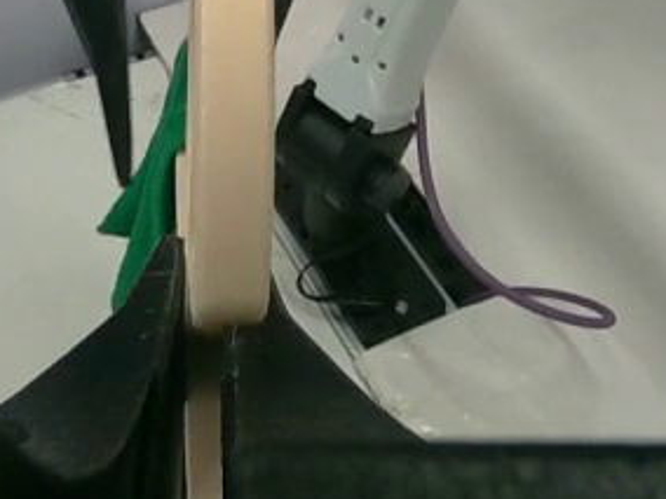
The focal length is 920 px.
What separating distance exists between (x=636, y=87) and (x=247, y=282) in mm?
808

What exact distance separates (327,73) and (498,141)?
0.835 ft

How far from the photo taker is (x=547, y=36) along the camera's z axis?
0.879 meters

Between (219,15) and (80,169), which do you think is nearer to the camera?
(219,15)

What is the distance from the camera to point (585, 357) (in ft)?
2.226

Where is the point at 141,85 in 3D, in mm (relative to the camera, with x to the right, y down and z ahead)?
(-171, -146, 796)

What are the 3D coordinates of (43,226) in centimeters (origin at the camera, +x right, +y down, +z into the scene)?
(-22.6, -1.8, 69.9)

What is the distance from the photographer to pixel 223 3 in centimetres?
10.5

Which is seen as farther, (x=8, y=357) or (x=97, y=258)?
(x=97, y=258)

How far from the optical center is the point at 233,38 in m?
0.104

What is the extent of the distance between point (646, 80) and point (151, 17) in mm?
464

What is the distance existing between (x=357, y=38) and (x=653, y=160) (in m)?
0.354

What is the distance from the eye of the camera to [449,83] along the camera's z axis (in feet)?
2.721

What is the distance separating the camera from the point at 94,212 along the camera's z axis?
2.337 feet

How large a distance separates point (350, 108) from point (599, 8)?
17.47 inches

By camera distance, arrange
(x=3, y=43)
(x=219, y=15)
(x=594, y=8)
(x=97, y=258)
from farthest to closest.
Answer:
(x=594, y=8)
(x=3, y=43)
(x=97, y=258)
(x=219, y=15)

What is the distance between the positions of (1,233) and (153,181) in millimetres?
502

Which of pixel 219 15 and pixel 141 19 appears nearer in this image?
pixel 219 15

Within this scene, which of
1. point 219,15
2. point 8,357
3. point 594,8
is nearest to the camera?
point 219,15

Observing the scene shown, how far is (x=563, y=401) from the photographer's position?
65.5 cm

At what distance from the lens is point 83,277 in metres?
0.678

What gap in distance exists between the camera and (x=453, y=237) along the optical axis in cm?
70.6

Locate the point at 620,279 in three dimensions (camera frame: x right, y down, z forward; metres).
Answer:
(0.217, 0.021, 0.722)
